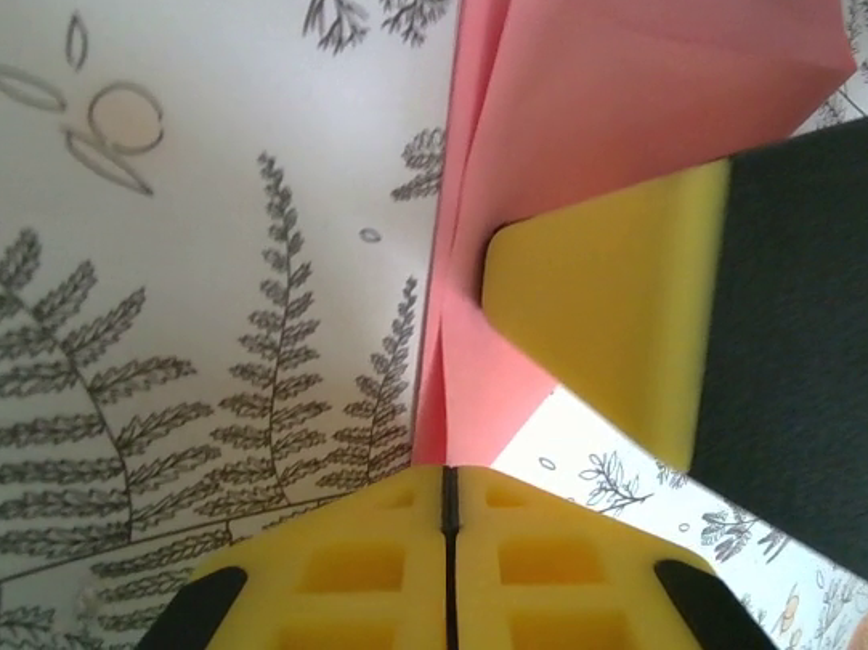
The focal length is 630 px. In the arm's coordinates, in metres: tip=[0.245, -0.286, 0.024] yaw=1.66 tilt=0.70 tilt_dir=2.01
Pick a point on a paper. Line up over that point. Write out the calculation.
Paper: at (626, 58)
Going straight down, the gripper lands at: (414, 468)
Error right in the picture ~ 0.047 m
Error up in the picture ~ 0.065 m
Picture right, in the arm's axes = (cos(yaw), sin(yaw)) = (cos(1.66), sin(1.66)) = (-0.089, 0.996)
Picture up, in the arm's axes = (-sin(yaw), cos(yaw)) = (-0.996, -0.089)
Move = error right * picture right + error up * picture up = 0.047 * (-0.089, 0.996) + 0.065 * (-0.996, -0.089) = (-0.069, 0.041) m
Goal = tip + move = (0.245, -0.286) + (-0.069, 0.041) = (0.176, -0.245) m
Distance to move = sqrt((-0.069)**2 + 0.041**2) = 0.080 m
Lined up already (within 0.02 m)? 0.080 >= 0.02, so no
